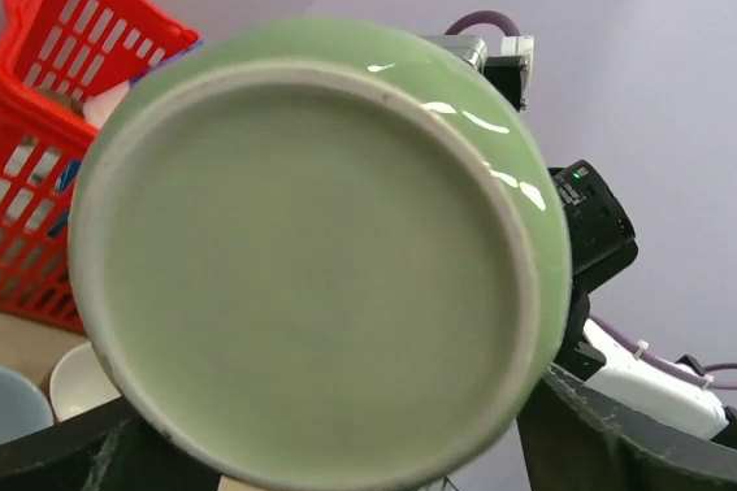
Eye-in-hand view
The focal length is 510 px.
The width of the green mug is 7.5 centimetres.
